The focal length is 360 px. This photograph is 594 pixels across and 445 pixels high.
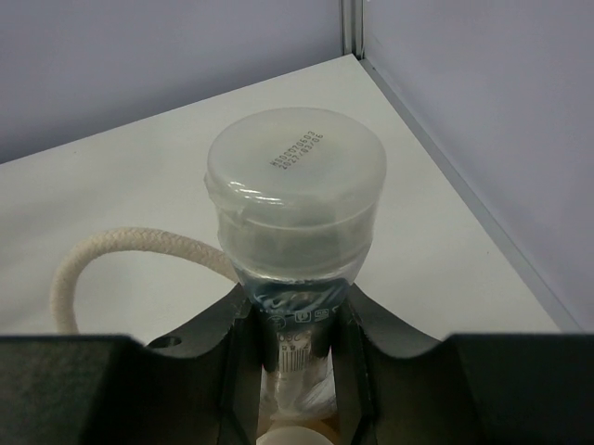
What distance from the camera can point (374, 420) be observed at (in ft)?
0.20

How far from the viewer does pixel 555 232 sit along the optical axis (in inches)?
13.57

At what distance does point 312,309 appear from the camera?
0.10 metres

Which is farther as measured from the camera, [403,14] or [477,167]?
[403,14]

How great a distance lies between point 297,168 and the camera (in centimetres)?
8.7

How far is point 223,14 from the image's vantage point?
0.56 metres

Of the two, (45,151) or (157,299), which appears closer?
(157,299)

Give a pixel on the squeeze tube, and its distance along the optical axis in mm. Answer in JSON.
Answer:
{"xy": [293, 306], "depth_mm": 96}

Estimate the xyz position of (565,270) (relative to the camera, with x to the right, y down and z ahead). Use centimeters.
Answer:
(25.7, 4.3, 34.9)

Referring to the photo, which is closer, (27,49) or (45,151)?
(27,49)

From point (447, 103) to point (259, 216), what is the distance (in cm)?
43.5

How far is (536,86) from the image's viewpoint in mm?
308

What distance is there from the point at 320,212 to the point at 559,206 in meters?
0.34

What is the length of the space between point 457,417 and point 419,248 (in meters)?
0.40

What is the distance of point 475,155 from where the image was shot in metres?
0.42

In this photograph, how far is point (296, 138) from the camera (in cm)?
9.6

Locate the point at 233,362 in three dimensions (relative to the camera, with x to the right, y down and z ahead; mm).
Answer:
(-14, 27, 73)

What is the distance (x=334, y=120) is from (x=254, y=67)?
600mm

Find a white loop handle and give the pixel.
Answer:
(139, 248)
